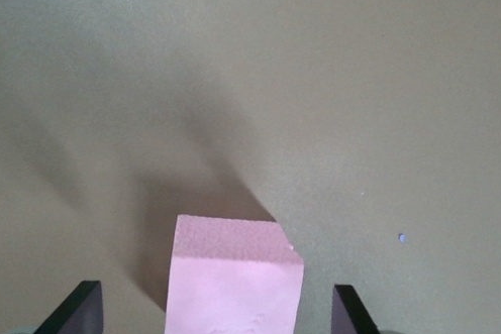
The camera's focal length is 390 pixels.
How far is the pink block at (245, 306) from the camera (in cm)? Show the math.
Actual size ≈ 6.0 cm
Opposite edges: (166, 299), (297, 311)
Size in pixels = √((297 - 166)² + (311 - 299)²) = 132 px
Depth = focal length × actual size / size in pixels = 390 × 6.0 / 132 = 17.7 cm
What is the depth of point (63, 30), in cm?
20.5
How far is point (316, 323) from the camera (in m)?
0.249
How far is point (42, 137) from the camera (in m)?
0.212
